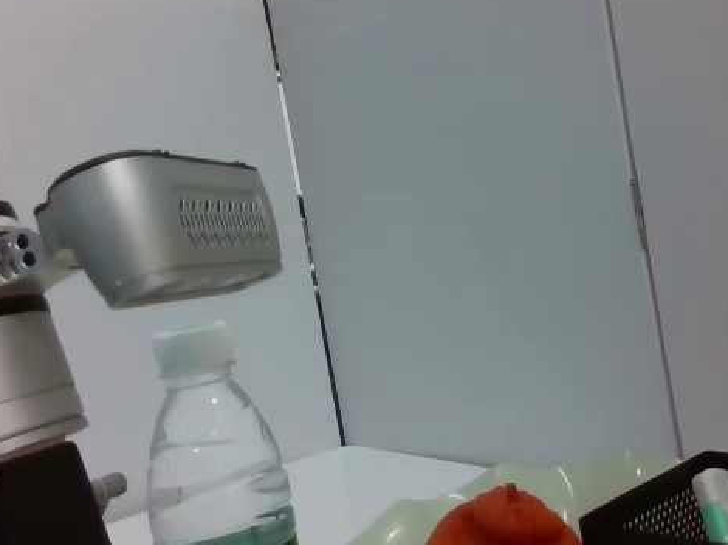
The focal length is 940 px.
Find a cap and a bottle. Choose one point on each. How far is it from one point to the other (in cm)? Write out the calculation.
Cap: pixel (192, 349), depth ≈ 39.3 cm
Bottle: pixel (220, 513), depth ≈ 38.7 cm
Offset across the image ≈ 6.8 cm
Depth offset = 39.3 - 38.7 = 0.6 cm
Total distance = √(offset across the image² + depth offset²) = √(6.8² + 0.6²) = 6.8 cm
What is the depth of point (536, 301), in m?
0.689
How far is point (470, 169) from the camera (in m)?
0.722
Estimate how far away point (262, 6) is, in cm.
90.1
